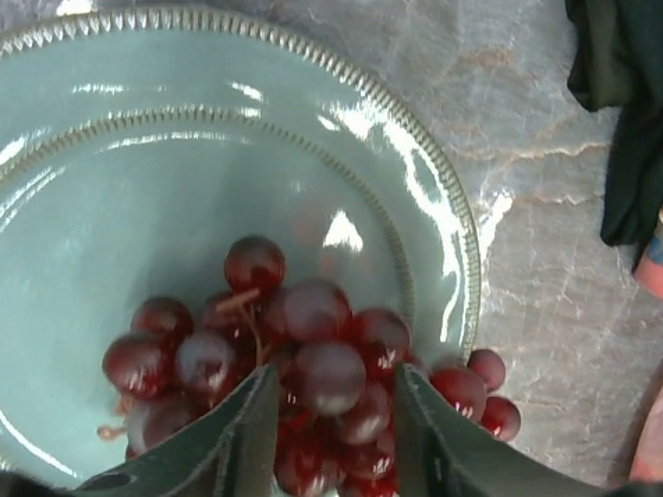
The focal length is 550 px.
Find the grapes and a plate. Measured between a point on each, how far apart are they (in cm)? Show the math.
Grapes: pixel (305, 371), depth: about 14.6 cm
Plate: pixel (13, 183), depth: about 16.0 cm
Offset in the image plane: about 10.3 cm
Depth offset = 16.0 - 14.6 = 1.4 cm
Total distance = sqrt(offset in the image plane^2 + depth offset^2) = sqrt(10.3^2 + 1.4^2) = 10.4 cm
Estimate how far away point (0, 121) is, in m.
0.15
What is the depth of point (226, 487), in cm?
8.0
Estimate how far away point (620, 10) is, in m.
0.18
